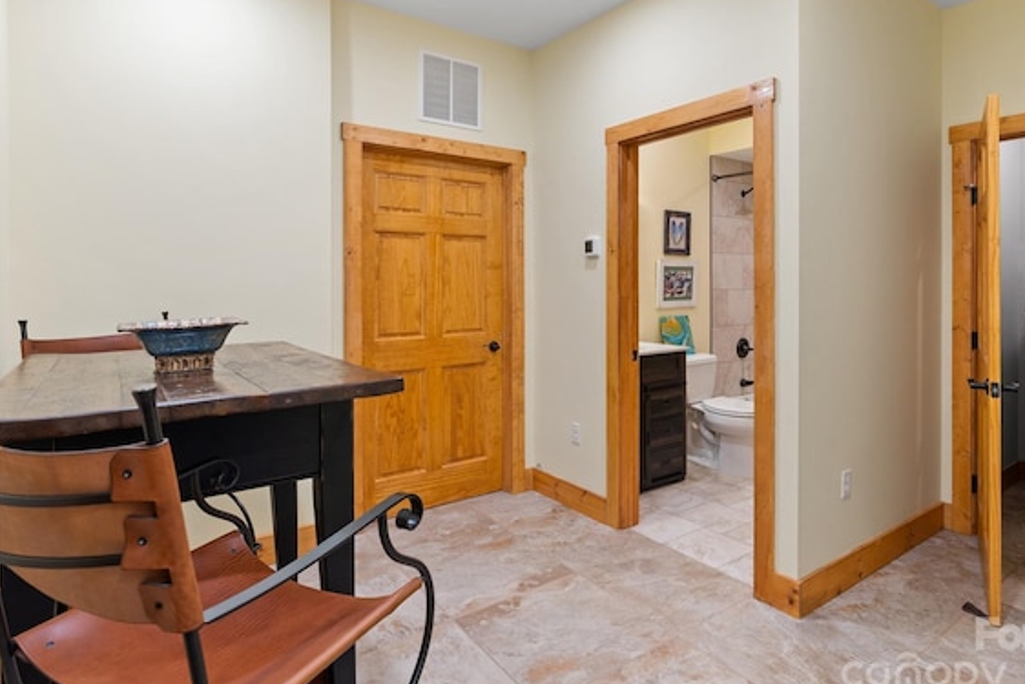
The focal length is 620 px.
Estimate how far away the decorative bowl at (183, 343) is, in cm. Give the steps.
Edges: (119, 327), (247, 323)
Physical span: about 31.3 cm
Span in pixels = sqrt((247 - 119)^2 + (327 - 323)^2) = 128 px
Depth = focal length * physical span / span in pixels = 620 * 31.3 / 128 = 151.6 cm
